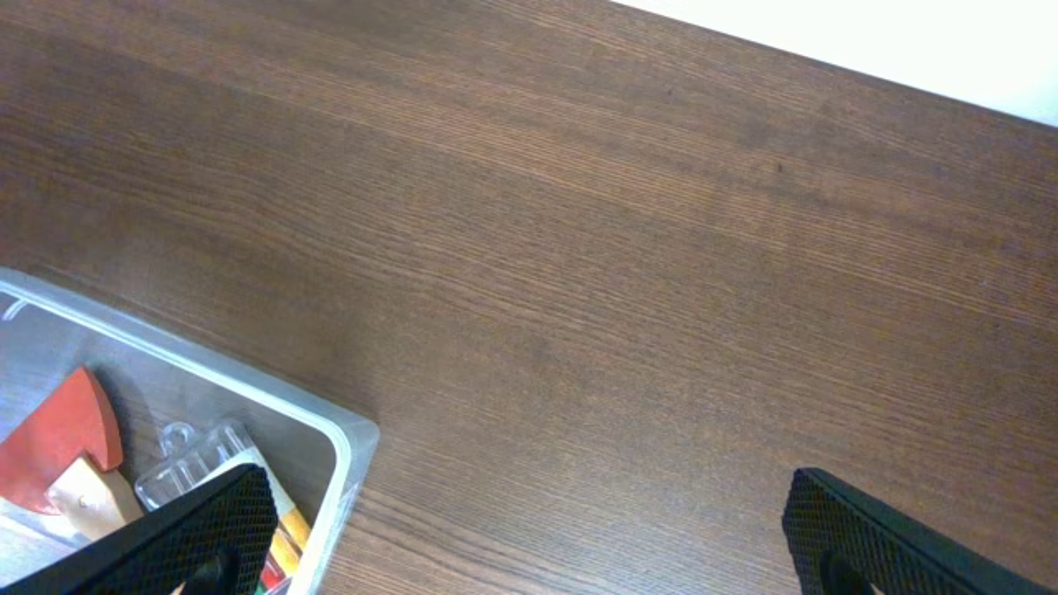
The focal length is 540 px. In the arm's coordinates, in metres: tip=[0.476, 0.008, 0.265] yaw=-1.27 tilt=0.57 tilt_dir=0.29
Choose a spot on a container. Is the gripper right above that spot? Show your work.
Container: pixel (171, 380)
Going straight down, the gripper lands at: (523, 402)
Offset right in the image ≈ -0.248 m
Offset up in the image ≈ 0.012 m
Image right, in the arm's axes = (cos(yaw), sin(yaw)) = (cos(-1.27), sin(-1.27)) = (0.296, -0.955)
Image up, in the arm's axes = (-sin(yaw), cos(yaw)) = (0.955, 0.296)
Move = offset right × image right + offset up × image up = -0.248 × (0.296, -0.955) + 0.012 × (0.955, 0.296) = (-0.062, 0.240) m
New position = tip + move = (0.476, 0.008) + (-0.062, 0.240) = (0.414, 0.248) m
Length of the move = √((-0.062)² + 0.240²) = 0.248 m
Lined up (within 0.02 m)? 0.248 ≥ 0.02, so no
